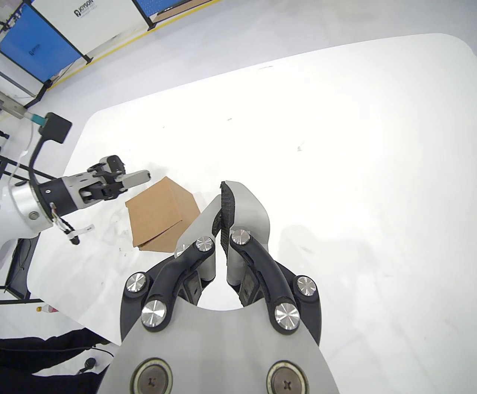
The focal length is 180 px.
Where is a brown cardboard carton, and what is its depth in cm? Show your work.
Location: (161, 212)
Edge pixels: (136, 246), (178, 185)
Apparent span = √((178 - 136)² + (246 - 185)²) = 74 px
Actual span ≈ 11.0 cm
Distance from the camera = focal length · actual span / apparent span = 180 · 11.0 / 74 = 26.8 cm
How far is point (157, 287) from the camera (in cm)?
6.3
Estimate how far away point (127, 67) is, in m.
2.050
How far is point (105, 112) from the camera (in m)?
0.589
